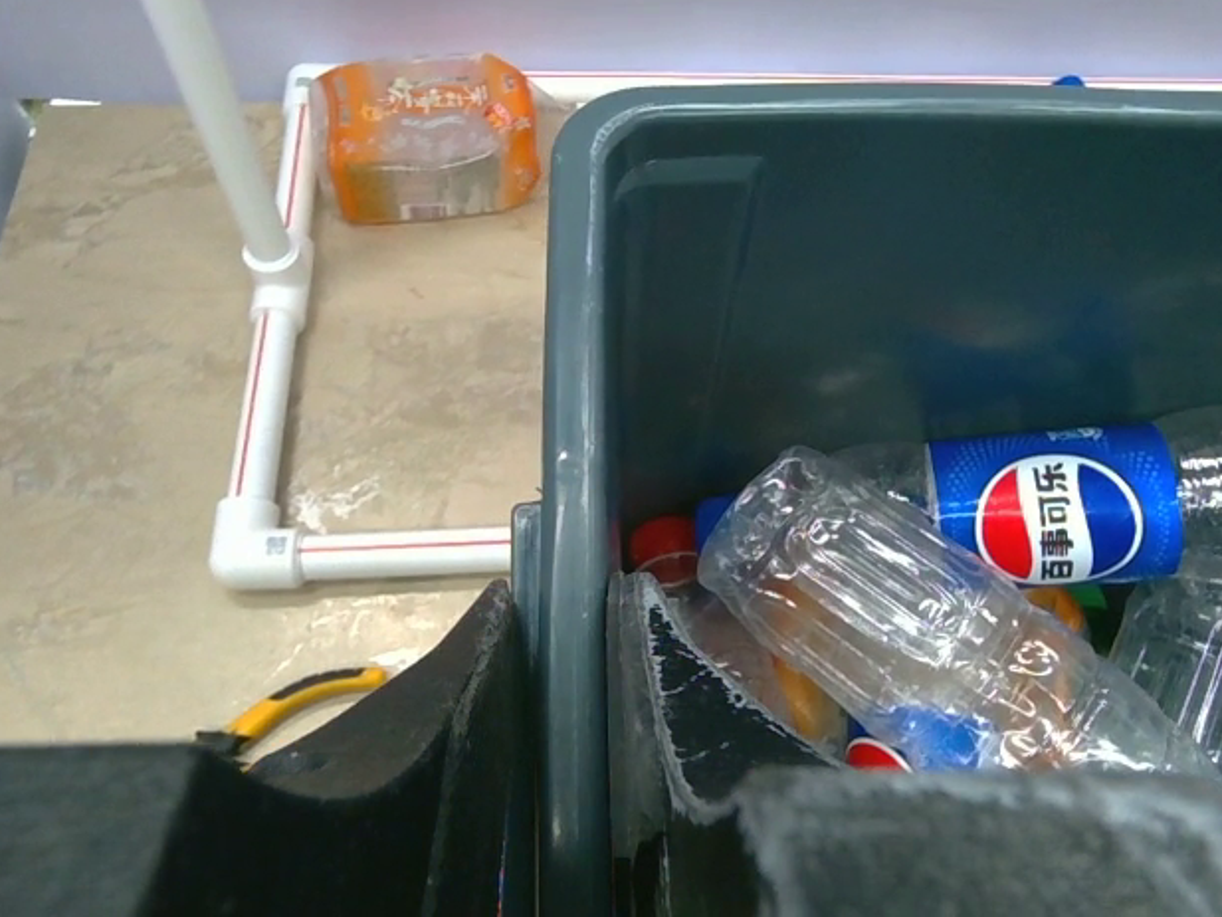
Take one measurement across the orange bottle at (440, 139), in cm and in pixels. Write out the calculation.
Real size ≈ 11.4 cm
Edges: (434, 57), (447, 217)
Size in the image = √((447 − 434)² + (217 − 57)²) = 161 px
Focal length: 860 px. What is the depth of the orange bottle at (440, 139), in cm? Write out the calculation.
Distance from the camera = focal length × real size ÷ size in the image = 860 × 11.4 ÷ 161 = 60.9 cm
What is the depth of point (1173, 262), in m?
0.230
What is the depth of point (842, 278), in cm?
23.1
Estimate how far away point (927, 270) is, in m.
0.229
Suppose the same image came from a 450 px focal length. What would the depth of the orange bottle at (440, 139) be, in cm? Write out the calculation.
Distance from the camera = focal length × real size ÷ size in the image = 450 × 11.4 ÷ 161 = 31.9 cm
